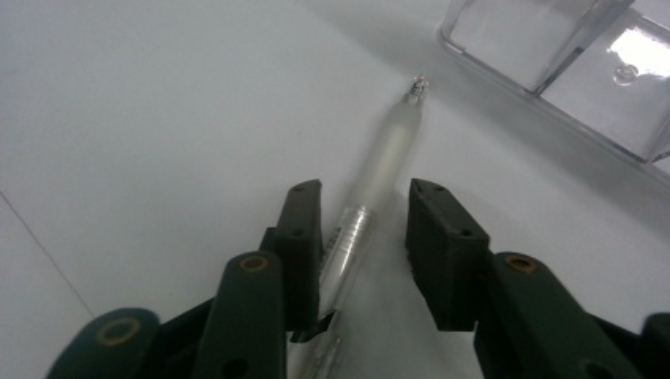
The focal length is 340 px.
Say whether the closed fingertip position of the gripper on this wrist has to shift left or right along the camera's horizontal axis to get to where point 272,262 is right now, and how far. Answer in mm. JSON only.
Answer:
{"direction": "left", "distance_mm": 21}

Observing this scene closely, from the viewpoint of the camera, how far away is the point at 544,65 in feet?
0.40

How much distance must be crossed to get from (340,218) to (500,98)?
2.85 inches

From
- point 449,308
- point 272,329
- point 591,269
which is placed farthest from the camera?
point 591,269

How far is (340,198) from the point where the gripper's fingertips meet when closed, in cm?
0.8

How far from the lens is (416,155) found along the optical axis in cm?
11.7

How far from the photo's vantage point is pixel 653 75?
0.401ft

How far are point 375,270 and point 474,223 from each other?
0.135 ft

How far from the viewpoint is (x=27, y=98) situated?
4.99 inches

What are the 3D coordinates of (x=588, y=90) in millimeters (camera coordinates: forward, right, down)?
(121, 90, -35)

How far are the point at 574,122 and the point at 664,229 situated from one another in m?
0.04

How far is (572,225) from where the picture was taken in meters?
0.11

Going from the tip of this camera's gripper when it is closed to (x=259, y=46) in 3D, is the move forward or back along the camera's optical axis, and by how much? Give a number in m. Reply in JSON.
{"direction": "forward", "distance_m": 0.019}

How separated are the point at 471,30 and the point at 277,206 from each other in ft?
0.32

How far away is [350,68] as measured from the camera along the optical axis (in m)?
0.13

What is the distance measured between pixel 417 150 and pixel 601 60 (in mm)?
77

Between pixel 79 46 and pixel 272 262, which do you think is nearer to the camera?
pixel 272 262

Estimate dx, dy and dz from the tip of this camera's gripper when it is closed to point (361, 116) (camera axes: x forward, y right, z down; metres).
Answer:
(0.009, 0.001, -0.032)

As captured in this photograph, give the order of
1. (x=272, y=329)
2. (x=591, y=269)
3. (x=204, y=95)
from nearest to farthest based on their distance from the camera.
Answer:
(x=272, y=329) < (x=591, y=269) < (x=204, y=95)

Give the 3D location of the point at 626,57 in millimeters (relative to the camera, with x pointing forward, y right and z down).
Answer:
(124, 106, -48)

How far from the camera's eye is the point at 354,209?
10.9 centimetres

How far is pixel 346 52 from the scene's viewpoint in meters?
0.13

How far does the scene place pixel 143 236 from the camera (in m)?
0.11

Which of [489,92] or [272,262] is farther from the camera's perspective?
[489,92]

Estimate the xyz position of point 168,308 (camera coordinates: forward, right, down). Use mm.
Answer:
(105, -51, 37)

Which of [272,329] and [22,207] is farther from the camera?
[22,207]

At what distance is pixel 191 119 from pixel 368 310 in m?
0.09
